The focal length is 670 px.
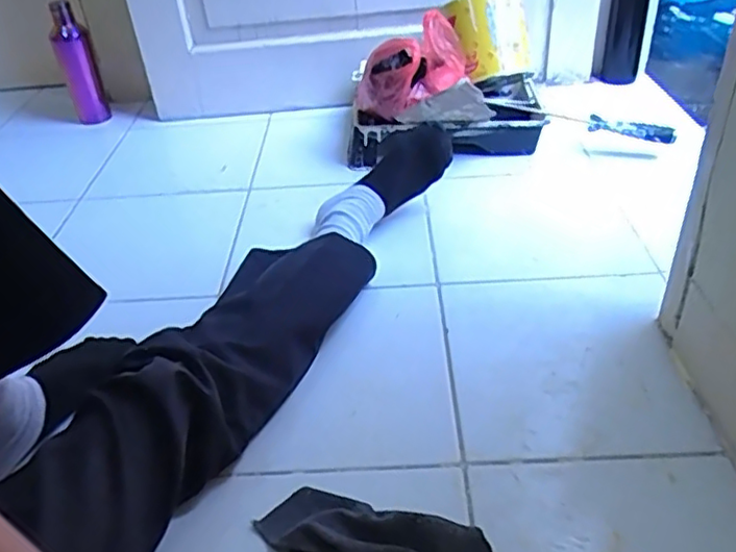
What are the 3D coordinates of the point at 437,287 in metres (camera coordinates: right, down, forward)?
(0.093, 0.016, 0.889)

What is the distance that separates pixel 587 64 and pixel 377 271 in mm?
876

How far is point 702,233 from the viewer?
2.277 ft

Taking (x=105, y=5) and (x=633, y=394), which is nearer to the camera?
(x=633, y=394)

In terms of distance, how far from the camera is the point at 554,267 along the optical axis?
93.8 centimetres

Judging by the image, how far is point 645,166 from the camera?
1.180 metres

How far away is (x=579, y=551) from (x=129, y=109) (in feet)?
4.129

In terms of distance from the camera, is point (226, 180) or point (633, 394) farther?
point (226, 180)

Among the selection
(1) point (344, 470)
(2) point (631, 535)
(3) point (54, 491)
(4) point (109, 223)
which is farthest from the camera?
(4) point (109, 223)

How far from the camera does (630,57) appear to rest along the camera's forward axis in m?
1.445

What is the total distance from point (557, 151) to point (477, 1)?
0.309 m

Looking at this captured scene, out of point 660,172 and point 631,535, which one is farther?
point 660,172

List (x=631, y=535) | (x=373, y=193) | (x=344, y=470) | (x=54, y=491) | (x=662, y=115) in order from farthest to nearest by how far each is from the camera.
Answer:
1. (x=662, y=115)
2. (x=373, y=193)
3. (x=344, y=470)
4. (x=631, y=535)
5. (x=54, y=491)

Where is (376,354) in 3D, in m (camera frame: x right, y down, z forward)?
(0.011, 0.097, 0.816)

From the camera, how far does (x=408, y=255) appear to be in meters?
0.948

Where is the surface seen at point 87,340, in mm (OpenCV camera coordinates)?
(-348, 80, 827)

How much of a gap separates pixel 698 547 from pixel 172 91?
1.191m

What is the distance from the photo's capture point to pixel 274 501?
63.9 centimetres

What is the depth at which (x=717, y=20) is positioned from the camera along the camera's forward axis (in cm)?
196.0

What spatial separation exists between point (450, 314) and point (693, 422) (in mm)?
310

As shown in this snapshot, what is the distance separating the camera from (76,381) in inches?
29.90

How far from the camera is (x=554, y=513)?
611 mm

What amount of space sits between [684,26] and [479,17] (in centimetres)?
127.9
